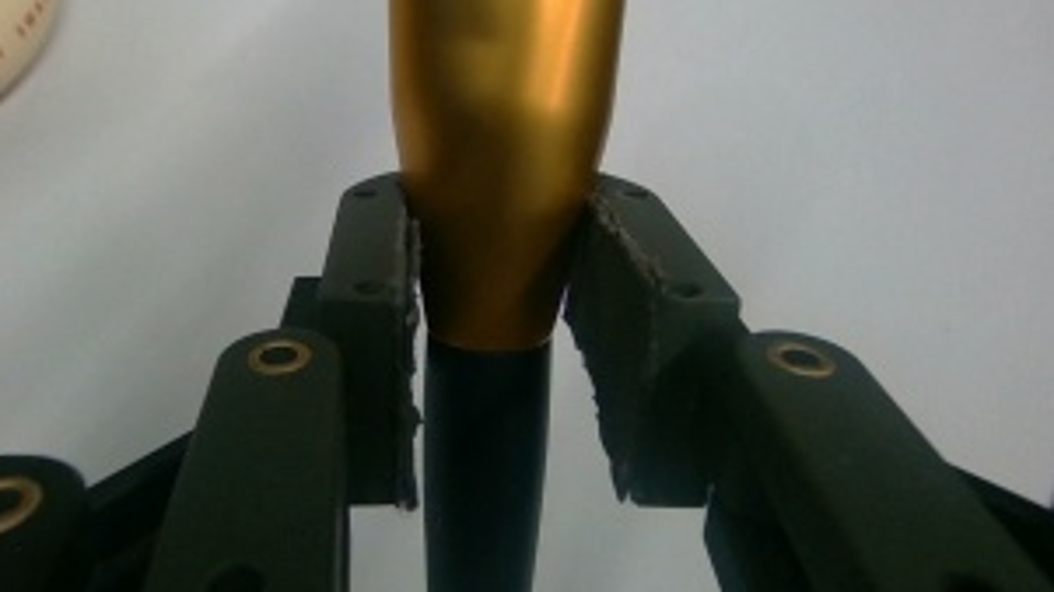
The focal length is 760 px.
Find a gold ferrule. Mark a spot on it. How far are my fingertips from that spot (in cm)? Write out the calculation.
Where the fingertips would meet: pixel (492, 240), depth ≈ 11.4 cm
Gold ferrule: pixel (505, 29), depth ≈ 8.5 cm
Forward = object depth - fingertip depth = 8.5 - 11.4 = -2.9 cm
Right of the fingertips ≈ -0.1 cm
Down from the fingertips ≈ -2.5 cm
Total distance = √(forward² + right² + down²) = √((-2.9)² + (-0.1)² + (-2.5)²) = 3.8 cm
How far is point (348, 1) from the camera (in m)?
0.255
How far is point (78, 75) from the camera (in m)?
0.229
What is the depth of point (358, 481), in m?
0.078
